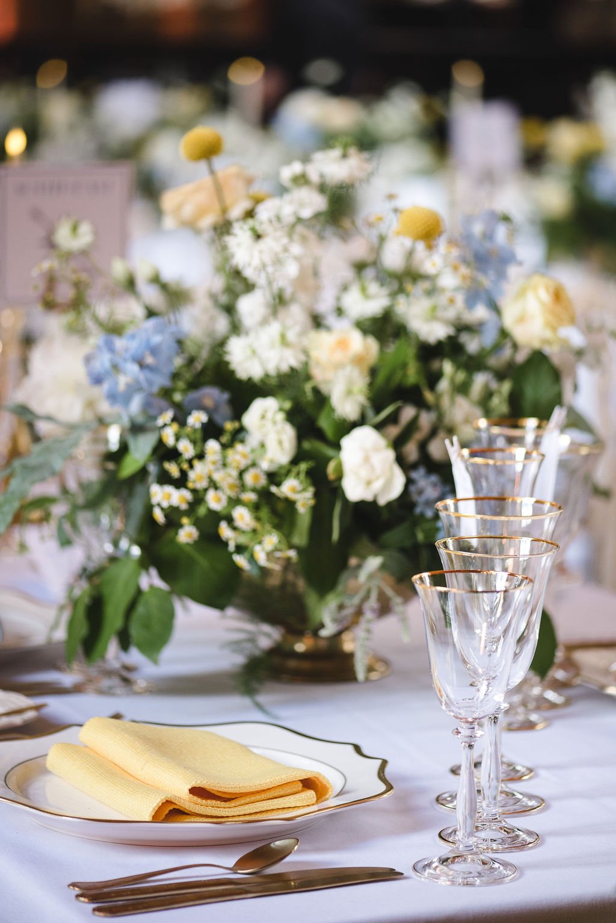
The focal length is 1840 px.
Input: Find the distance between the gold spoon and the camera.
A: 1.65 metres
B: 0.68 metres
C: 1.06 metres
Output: C: 1.06 metres
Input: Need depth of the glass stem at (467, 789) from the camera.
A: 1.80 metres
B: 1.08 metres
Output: B: 1.08 metres
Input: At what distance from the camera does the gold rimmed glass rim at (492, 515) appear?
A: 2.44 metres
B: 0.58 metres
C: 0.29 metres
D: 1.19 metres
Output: D: 1.19 metres
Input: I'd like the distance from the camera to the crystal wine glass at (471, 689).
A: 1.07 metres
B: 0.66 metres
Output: A: 1.07 metres
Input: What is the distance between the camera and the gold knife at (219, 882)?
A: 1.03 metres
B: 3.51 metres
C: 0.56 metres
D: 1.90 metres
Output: A: 1.03 metres
